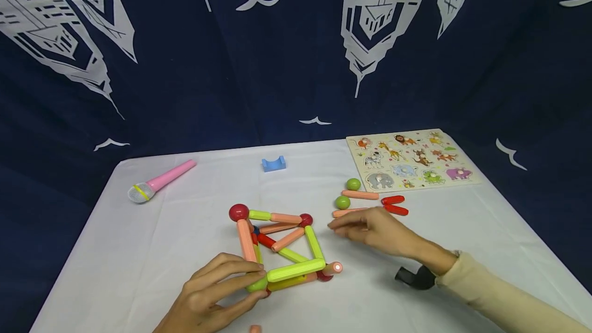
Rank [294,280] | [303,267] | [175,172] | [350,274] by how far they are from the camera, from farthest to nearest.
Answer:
[175,172] → [350,274] → [294,280] → [303,267]

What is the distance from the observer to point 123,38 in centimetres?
35.7

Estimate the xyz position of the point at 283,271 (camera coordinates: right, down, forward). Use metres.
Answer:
(-0.018, 0.166, 0.315)

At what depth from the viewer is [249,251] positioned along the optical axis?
33.0 cm

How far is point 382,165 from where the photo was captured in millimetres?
616

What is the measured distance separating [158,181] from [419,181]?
2.189 feet

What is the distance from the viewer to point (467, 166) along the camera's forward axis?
60.5 cm

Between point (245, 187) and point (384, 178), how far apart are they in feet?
1.191

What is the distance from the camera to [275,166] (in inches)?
23.61

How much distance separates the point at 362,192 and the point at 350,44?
0.358m

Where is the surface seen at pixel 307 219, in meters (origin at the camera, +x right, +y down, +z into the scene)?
(0.024, 0.129, 0.488)

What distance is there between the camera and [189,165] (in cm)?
60.7

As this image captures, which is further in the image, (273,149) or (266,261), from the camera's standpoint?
(273,149)

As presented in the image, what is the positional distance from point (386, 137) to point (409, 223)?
30.7cm

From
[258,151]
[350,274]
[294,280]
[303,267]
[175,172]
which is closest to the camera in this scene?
[303,267]

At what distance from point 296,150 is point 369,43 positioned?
34.4cm

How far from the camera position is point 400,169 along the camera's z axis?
0.604 meters

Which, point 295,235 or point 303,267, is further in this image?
point 295,235

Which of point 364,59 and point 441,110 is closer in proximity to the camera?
point 364,59

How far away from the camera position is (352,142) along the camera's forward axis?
0.677 meters

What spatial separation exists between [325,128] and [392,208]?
0.975 feet

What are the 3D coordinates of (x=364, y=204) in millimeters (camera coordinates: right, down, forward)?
(163, 100, 534)

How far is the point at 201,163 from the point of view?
630mm
